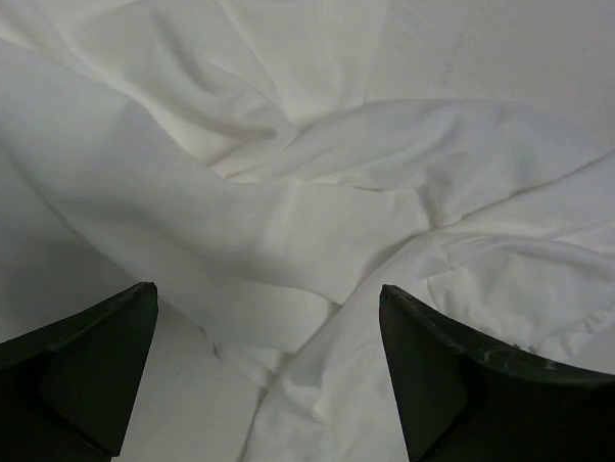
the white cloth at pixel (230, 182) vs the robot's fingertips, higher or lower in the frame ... Higher.
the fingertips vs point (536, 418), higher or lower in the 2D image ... Higher.
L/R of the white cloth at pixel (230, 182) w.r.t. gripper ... Left.
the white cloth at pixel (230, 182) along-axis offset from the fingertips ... 0.064 meters.
